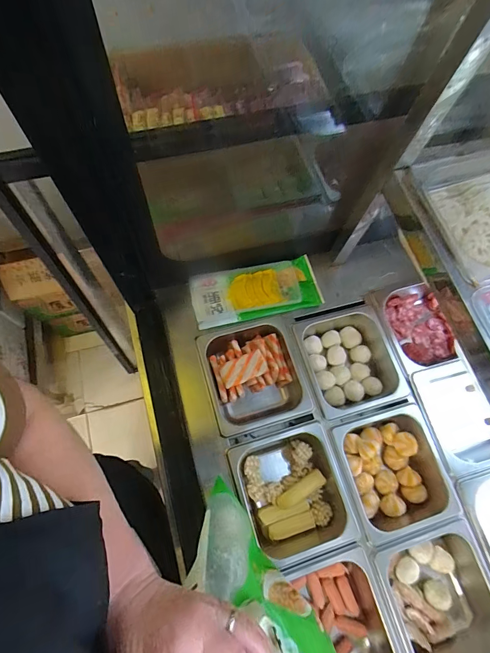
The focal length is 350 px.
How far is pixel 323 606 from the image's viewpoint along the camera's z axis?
519mm

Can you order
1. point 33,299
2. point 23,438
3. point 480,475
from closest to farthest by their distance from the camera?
point 23,438 < point 480,475 < point 33,299

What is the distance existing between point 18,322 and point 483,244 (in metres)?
1.308

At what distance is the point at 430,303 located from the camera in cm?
71.6

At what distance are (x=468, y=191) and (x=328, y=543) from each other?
0.541m

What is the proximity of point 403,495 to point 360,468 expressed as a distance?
8.2cm

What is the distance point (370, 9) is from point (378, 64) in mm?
114

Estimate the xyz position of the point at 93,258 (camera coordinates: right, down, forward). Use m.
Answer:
(-0.368, -0.166, 0.848)

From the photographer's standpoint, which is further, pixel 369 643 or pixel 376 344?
pixel 376 344

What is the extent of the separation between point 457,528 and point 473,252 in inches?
15.71

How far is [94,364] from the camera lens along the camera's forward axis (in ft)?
4.629

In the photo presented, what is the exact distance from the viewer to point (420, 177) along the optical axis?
43.5 cm

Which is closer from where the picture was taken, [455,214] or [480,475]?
[455,214]

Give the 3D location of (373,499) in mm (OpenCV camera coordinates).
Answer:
(206, 276, 559)

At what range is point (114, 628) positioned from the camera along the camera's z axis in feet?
0.809

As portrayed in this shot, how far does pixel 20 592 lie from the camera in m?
0.182

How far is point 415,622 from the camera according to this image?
52.9cm

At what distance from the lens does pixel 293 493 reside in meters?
0.542

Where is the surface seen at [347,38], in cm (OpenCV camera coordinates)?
(22.3, -62.6, 75.8)

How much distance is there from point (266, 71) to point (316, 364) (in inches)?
31.87

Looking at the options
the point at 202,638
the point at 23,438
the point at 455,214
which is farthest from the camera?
the point at 455,214

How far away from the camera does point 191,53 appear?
79.3 cm

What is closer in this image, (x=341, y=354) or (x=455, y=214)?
(x=455, y=214)
